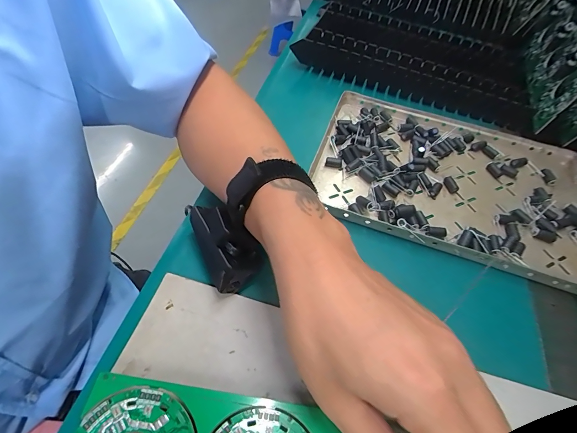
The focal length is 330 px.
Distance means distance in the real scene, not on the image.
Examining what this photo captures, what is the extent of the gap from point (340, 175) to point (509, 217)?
16.2 centimetres

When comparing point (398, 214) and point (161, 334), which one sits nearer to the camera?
point (161, 334)

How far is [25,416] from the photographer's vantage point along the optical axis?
0.281 metres

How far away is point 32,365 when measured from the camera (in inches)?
10.61

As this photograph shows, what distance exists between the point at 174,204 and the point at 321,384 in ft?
4.035

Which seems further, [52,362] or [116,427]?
[52,362]

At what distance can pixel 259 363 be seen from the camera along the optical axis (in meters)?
0.223

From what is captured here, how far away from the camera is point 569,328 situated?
10.41 inches

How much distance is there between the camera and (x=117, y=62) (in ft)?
0.748

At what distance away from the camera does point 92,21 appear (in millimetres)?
210

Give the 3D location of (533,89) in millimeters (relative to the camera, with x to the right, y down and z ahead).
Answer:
(301, -156, 407)

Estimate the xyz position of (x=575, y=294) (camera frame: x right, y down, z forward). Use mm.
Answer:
(240, 65, 278)

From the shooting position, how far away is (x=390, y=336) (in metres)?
0.150

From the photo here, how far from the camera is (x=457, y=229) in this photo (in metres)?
0.305

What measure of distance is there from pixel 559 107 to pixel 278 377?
389mm

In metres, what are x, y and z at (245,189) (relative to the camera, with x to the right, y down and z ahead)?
(-0.029, -0.018, 0.218)

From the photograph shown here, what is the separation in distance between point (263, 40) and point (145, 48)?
186.1cm

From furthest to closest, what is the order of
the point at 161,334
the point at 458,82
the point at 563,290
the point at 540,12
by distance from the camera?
the point at 540,12
the point at 458,82
the point at 563,290
the point at 161,334

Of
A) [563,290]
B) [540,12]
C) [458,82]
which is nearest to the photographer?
[563,290]

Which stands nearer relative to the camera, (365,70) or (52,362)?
(52,362)

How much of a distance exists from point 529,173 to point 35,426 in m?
0.568

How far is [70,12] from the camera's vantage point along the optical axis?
8.18 inches

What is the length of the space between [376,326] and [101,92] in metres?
0.252
